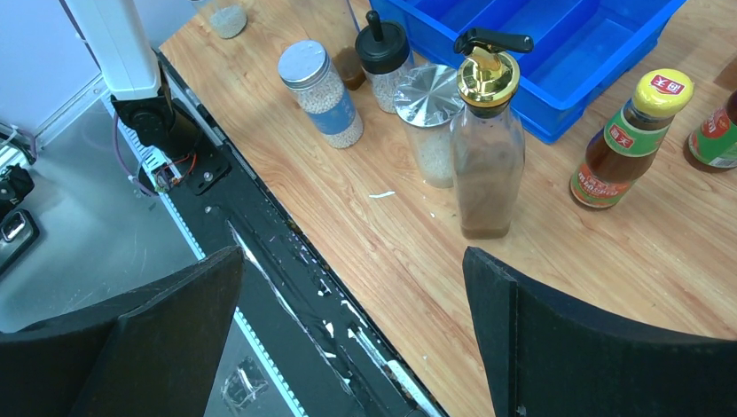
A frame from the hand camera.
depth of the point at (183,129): 56.4 cm
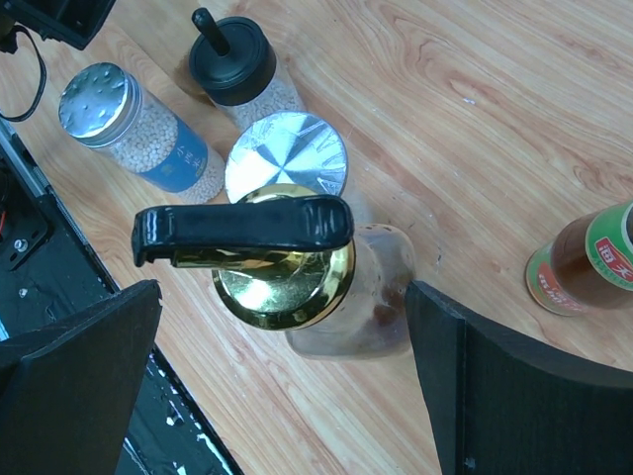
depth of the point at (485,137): 35.7 cm
